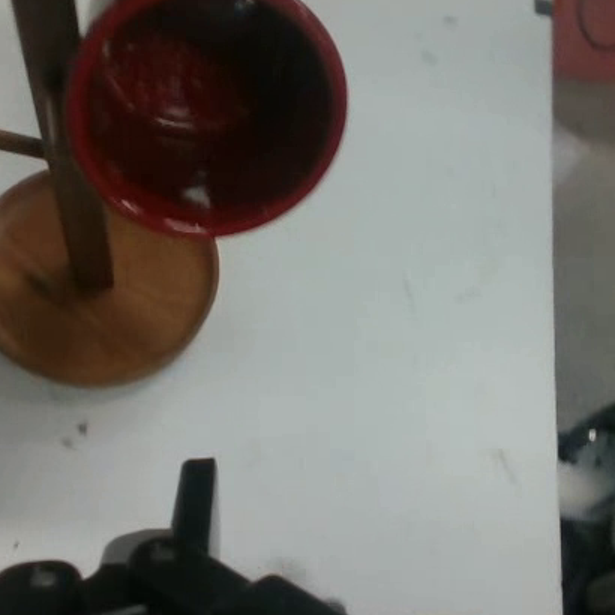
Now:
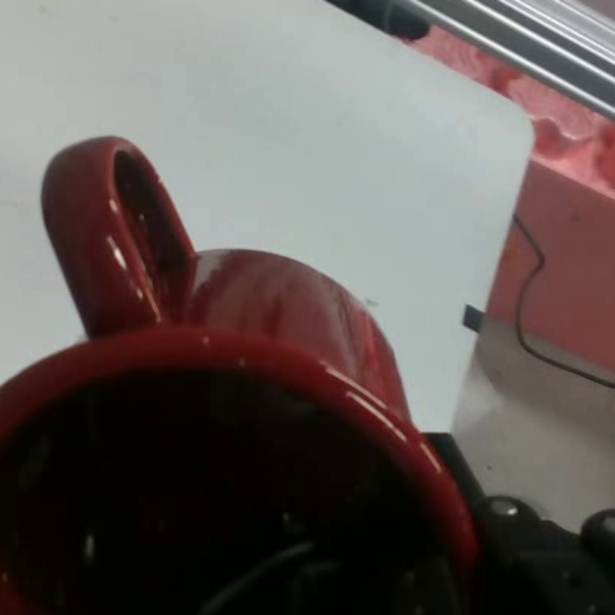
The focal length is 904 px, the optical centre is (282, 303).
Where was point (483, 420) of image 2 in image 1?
[577, 168]
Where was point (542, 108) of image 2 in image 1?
out of view
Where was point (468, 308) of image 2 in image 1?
out of view
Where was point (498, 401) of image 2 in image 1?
[584, 148]
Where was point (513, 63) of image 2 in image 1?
out of view
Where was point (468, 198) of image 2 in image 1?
out of view
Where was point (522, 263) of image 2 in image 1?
[571, 8]
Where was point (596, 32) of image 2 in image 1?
out of view
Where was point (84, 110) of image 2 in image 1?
out of view
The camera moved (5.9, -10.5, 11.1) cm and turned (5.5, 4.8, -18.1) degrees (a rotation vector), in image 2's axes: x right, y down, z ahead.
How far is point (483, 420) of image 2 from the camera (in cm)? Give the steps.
In image 1: (577, 168)
Lens distortion: small
With the camera's turn undone = (577, 168) rotated by (-5.5, -4.8, 18.1) degrees = (508, 340)
Shift in y = 340 - 420 = -80 px
Pixels from centre = 340 - 303 = 37 px
Depth = (focal length * move down - pixels from centre * move ahead) / shift = (904 * (-10.5) - 37 * 11.1) / (-80) = (-9492 - 410.7) / (-80) = -9902.7 / (-80) = 123.8 cm
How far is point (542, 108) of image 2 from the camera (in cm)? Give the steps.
In image 1: out of view, so can't triangulate
Depth by eye: about 106.8 cm
